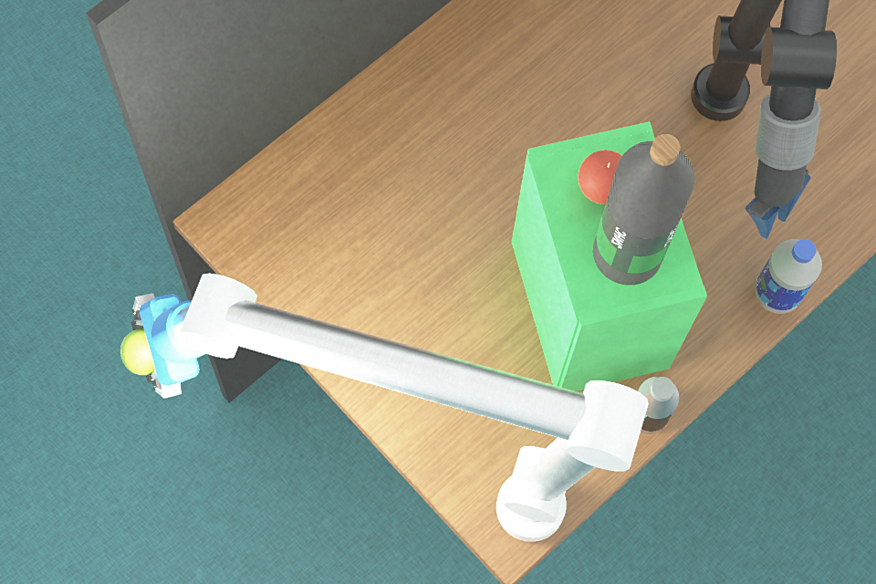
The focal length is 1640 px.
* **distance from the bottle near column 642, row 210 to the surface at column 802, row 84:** 0.2 metres
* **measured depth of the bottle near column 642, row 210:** 1.8 metres
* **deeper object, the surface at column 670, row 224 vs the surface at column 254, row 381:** the surface at column 254, row 381
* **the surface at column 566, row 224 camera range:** 2.1 metres
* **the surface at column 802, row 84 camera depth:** 1.8 metres
